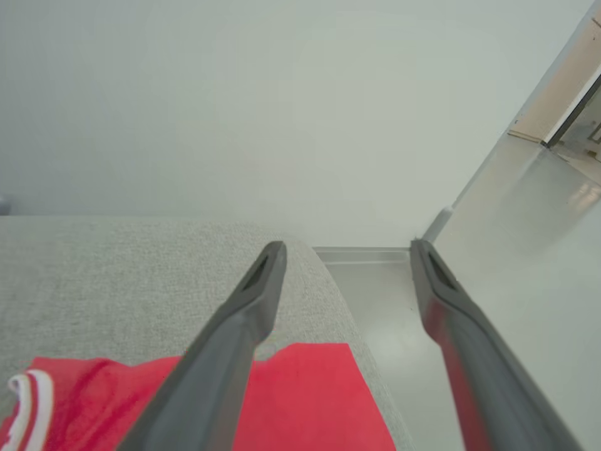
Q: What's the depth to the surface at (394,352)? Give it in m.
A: 0.686 m
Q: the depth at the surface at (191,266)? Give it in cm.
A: 28.2 cm
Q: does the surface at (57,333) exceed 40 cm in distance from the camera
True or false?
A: False
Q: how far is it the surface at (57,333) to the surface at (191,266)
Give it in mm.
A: 100 mm
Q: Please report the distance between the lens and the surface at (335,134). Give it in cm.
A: 60.8 cm
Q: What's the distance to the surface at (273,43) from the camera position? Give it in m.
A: 0.473 m
